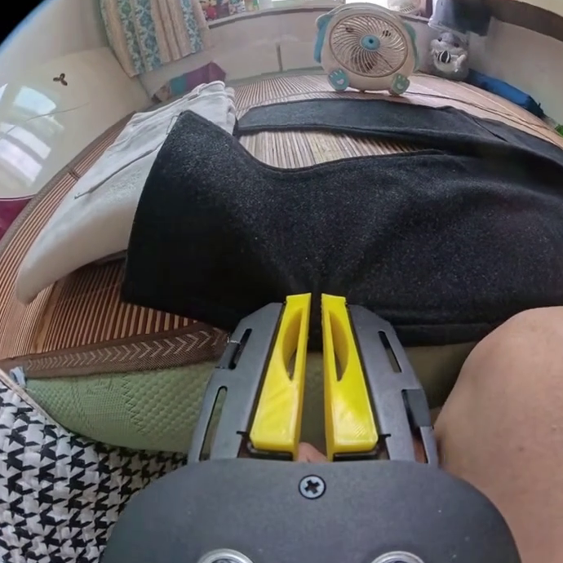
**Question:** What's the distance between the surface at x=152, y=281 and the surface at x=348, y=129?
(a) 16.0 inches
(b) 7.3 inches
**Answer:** a

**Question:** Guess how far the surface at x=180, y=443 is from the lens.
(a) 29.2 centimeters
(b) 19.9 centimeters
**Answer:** b

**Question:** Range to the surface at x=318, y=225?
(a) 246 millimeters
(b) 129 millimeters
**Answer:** a

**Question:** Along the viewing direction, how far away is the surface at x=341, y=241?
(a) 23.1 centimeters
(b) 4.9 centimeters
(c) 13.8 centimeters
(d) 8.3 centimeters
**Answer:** a

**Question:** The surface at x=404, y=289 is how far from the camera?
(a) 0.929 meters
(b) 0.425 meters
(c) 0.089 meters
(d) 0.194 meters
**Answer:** d

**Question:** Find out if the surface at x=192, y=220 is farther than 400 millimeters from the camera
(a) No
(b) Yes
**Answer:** a

